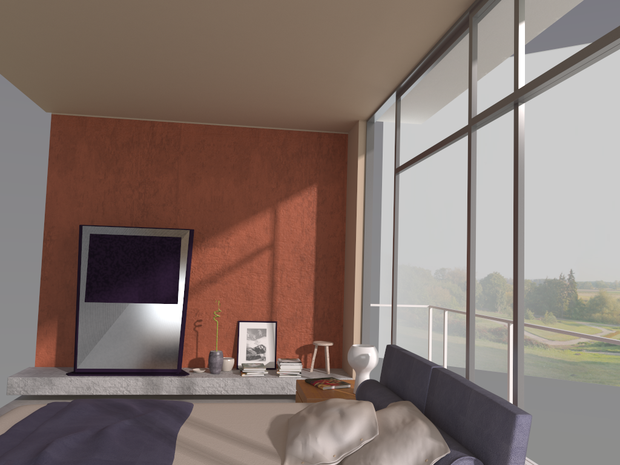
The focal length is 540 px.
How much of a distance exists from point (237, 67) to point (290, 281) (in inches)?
108

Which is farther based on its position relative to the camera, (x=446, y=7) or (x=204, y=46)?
(x=204, y=46)

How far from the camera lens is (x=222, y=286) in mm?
6334

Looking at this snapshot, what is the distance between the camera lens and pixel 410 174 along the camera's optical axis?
78.0 feet

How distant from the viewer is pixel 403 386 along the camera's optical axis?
10.2 feet

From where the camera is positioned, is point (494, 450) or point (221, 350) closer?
point (494, 450)

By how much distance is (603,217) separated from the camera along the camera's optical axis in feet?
64.6

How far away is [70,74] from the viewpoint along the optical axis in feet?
16.1

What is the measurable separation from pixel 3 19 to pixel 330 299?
431cm

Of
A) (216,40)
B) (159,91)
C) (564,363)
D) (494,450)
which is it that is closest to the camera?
(494,450)

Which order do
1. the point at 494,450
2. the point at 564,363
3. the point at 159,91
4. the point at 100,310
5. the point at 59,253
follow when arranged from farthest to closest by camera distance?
the point at 564,363, the point at 59,253, the point at 100,310, the point at 159,91, the point at 494,450

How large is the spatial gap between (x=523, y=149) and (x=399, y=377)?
4.85ft

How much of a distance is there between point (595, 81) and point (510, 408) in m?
21.7

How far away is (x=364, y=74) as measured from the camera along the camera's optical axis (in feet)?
15.4

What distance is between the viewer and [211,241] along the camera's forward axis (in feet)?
20.8

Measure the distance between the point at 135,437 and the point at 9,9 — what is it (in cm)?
300

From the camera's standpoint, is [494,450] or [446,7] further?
[446,7]

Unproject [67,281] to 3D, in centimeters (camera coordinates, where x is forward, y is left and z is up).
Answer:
(609, 275, -55)

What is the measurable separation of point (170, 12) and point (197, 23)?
21 cm

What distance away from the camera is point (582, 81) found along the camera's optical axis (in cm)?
2042

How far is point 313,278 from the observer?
6.50 meters

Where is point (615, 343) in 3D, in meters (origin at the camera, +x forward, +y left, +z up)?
(3.12, -1.78, -0.65)

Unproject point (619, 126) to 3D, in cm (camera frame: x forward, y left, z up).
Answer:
(1966, -1132, 387)
